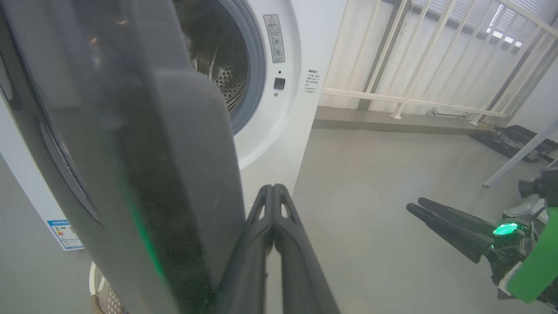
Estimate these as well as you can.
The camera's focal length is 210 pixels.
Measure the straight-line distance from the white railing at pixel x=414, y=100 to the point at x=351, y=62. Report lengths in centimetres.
~58.5 centimetres
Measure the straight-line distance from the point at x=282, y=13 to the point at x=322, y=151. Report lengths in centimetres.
~88.8 centimetres
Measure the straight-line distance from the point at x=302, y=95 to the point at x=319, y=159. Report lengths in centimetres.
~69.7 centimetres
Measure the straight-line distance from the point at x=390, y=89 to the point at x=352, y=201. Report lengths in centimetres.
~101.5 centimetres
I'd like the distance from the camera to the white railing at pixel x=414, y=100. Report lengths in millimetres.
~1546 millimetres
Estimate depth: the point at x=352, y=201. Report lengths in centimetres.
~87.7 centimetres
